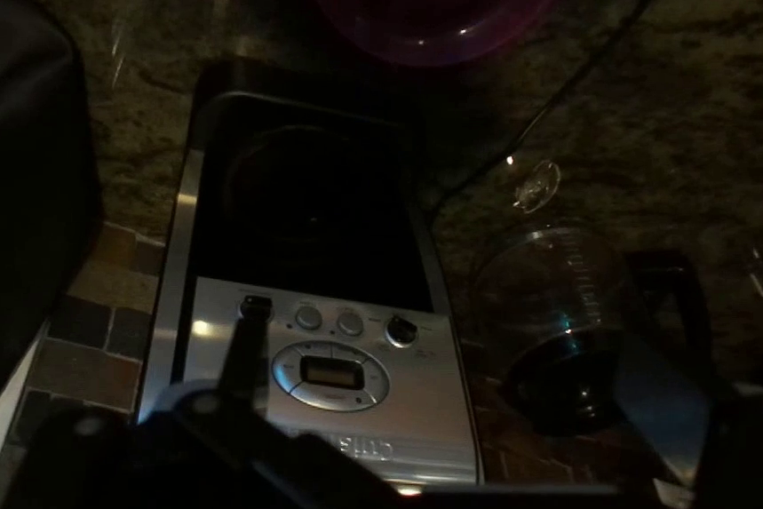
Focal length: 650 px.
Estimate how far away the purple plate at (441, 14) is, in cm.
47.7
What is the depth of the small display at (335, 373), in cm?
34.5
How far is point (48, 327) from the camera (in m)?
0.54
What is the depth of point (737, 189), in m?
0.65
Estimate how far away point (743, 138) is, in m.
0.60
